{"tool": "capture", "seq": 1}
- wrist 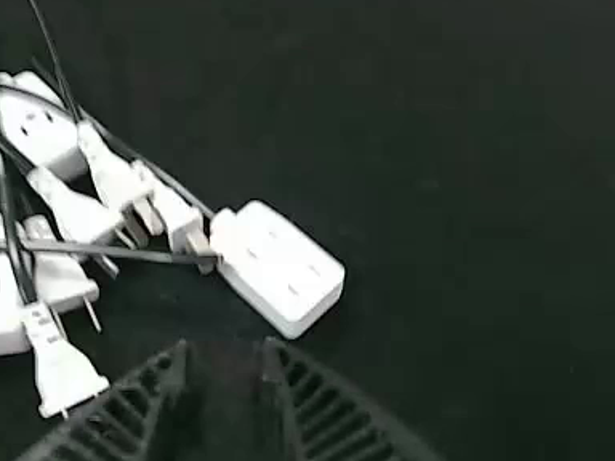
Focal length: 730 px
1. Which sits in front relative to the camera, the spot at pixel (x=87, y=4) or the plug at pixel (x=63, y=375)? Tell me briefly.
Should be the plug at pixel (x=63, y=375).
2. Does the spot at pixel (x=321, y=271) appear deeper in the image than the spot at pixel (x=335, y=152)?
no
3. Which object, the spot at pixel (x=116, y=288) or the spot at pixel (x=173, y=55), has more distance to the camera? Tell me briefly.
The spot at pixel (x=173, y=55) is deeper.
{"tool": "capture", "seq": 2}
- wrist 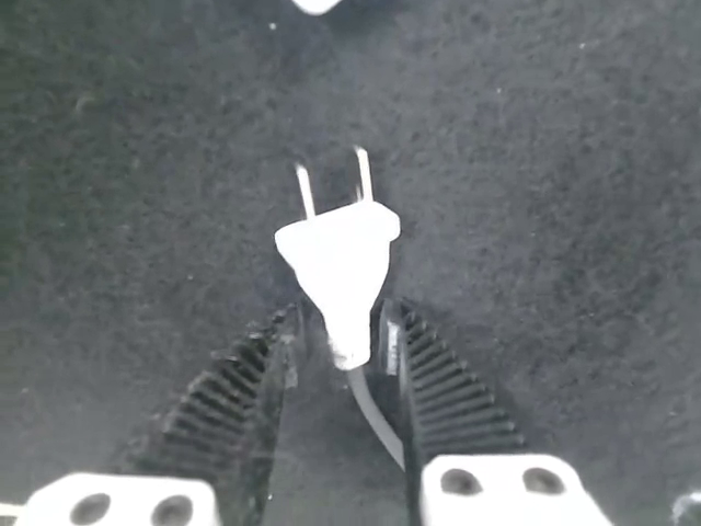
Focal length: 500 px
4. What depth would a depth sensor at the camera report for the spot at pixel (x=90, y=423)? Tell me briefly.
Around 0.129 metres.
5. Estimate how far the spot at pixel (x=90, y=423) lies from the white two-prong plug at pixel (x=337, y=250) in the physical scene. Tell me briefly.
Looks like 0.081 metres.
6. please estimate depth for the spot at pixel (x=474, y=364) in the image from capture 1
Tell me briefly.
It's about 0.249 metres away.
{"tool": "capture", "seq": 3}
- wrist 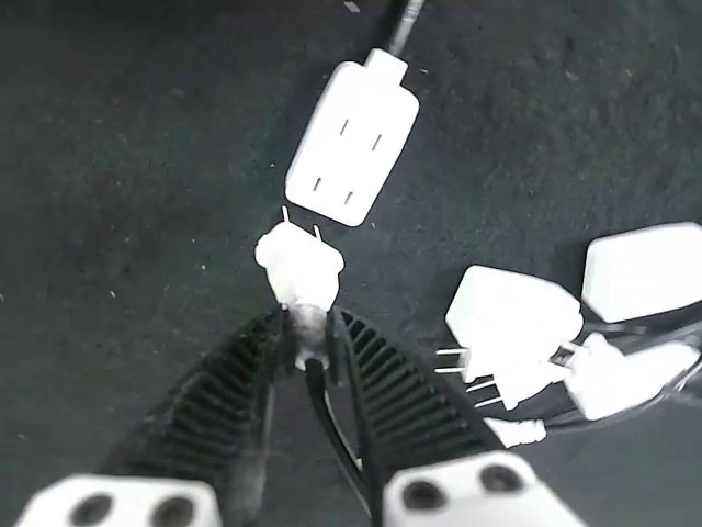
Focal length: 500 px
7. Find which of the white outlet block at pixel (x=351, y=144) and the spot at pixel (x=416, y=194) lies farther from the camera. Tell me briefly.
The spot at pixel (x=416, y=194), it's more distant.
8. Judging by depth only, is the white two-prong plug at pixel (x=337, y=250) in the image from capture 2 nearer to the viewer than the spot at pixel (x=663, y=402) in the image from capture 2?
yes
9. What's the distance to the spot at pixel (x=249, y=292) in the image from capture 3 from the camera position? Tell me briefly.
About 0.212 metres from the camera.
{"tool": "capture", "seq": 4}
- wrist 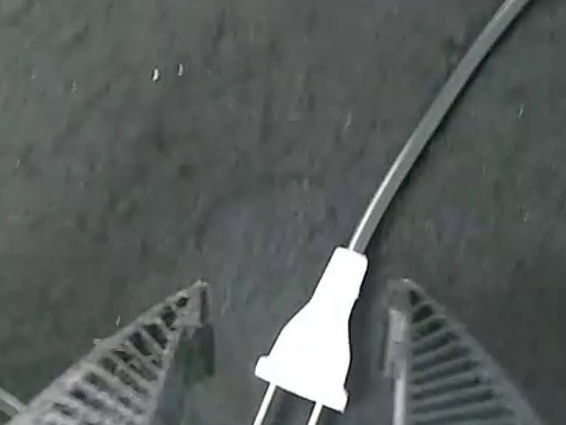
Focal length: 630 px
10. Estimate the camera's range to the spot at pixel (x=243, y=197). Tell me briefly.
The camera is 0.187 metres from the spot at pixel (x=243, y=197).
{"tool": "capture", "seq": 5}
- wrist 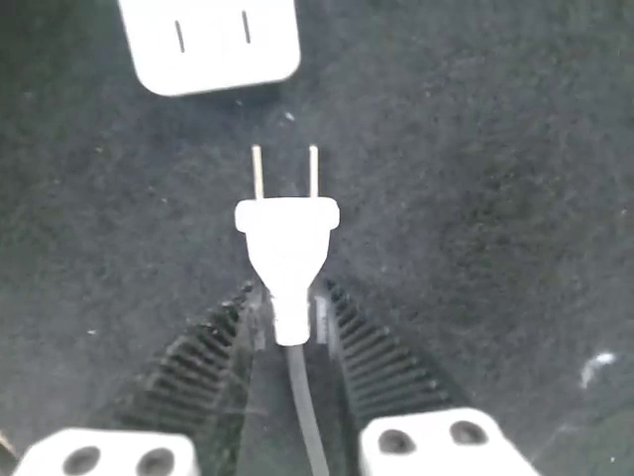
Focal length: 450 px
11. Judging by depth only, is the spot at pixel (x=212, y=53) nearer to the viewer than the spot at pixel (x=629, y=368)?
yes
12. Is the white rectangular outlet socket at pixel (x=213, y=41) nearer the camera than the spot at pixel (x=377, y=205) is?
yes
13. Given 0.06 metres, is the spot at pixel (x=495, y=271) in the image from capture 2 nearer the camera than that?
no
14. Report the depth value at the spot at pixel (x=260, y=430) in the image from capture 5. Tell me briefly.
Approximately 0.137 metres.
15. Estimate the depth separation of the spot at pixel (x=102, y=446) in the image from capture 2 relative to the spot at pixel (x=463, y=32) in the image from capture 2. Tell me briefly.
It's 0.034 metres deeper.
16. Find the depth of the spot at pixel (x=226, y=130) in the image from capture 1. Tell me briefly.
Depth: 0.280 metres.
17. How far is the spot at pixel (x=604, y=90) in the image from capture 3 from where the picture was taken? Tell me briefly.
Estimated at 0.185 metres.
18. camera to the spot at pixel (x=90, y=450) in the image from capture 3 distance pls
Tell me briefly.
The camera is 0.245 metres from the spot at pixel (x=90, y=450) in the image from capture 3.
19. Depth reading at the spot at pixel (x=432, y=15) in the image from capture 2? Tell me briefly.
I'd say 0.096 metres.
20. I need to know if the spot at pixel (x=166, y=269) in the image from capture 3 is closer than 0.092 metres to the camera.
no
